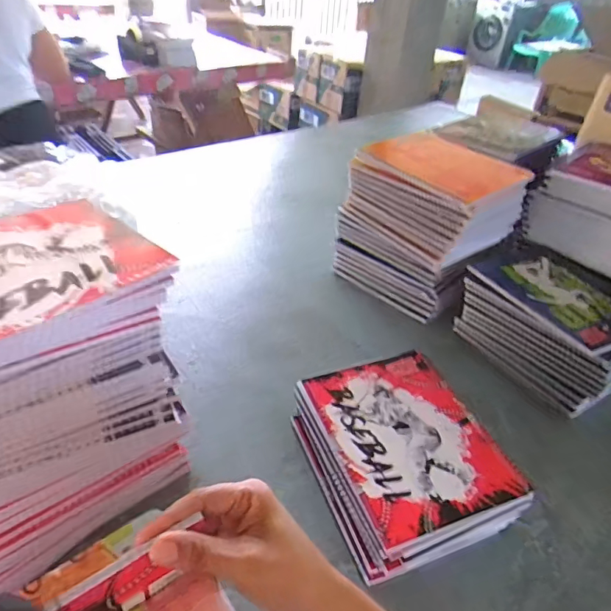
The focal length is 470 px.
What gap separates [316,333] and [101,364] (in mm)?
376

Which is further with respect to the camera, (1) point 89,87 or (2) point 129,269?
(1) point 89,87

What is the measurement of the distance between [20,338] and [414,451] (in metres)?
0.345

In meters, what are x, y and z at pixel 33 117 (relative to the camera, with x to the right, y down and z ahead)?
(-0.897, -0.620, 1.544)

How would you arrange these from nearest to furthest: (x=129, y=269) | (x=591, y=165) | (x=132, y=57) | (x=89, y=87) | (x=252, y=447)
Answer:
1. (x=129, y=269)
2. (x=252, y=447)
3. (x=591, y=165)
4. (x=89, y=87)
5. (x=132, y=57)

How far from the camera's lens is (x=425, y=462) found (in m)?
0.440

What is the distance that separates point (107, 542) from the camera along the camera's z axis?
32.6 cm

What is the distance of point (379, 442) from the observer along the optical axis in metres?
0.456

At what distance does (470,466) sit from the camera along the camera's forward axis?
1.444 feet

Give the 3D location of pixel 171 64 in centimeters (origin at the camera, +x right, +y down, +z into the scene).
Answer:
(-58.8, -105.6, 205.2)

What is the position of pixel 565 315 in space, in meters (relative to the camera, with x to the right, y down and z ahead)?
(0.324, 0.012, 0.584)

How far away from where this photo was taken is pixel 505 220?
0.699m

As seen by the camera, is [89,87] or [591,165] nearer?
[591,165]

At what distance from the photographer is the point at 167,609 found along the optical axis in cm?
29.8

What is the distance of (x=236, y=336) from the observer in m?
0.654

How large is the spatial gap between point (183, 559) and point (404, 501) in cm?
21.5

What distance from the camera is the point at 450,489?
0.424 metres

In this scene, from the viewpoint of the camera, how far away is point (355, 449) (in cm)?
45.0

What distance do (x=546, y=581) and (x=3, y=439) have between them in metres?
0.486

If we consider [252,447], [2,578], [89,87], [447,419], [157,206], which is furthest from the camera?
[89,87]

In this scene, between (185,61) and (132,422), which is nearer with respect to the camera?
(132,422)

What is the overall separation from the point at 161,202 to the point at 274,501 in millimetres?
829

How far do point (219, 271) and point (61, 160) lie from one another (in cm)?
51.2
